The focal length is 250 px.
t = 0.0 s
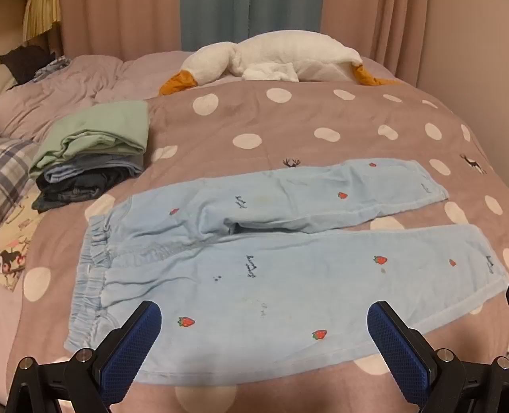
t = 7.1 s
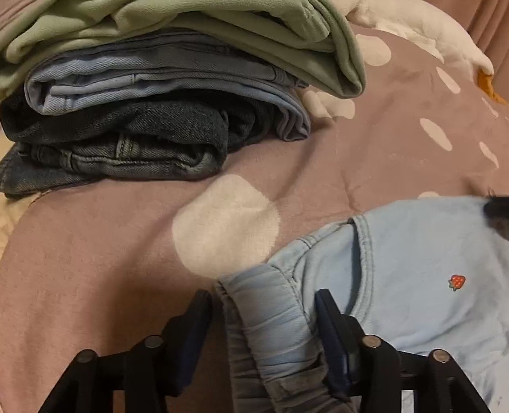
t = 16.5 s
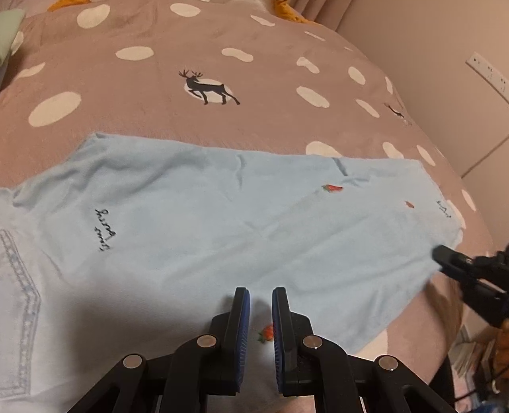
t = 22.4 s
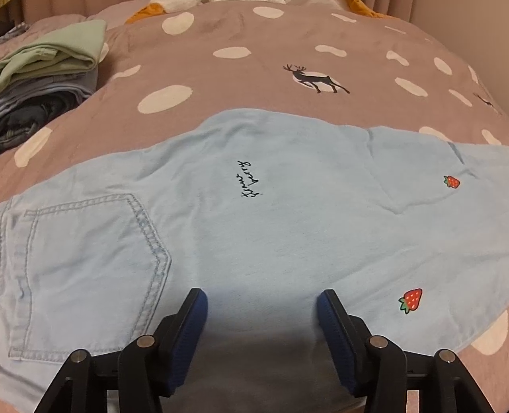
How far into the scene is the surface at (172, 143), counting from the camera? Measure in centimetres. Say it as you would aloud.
seventeen centimetres
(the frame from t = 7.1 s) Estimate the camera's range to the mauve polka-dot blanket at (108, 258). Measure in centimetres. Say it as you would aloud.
twelve centimetres
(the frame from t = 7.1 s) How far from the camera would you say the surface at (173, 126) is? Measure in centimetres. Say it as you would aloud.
thirteen centimetres
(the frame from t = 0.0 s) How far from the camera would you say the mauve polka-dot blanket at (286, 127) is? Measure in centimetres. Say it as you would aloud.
fifty-nine centimetres
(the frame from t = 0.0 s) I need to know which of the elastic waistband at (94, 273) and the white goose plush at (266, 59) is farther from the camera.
the white goose plush
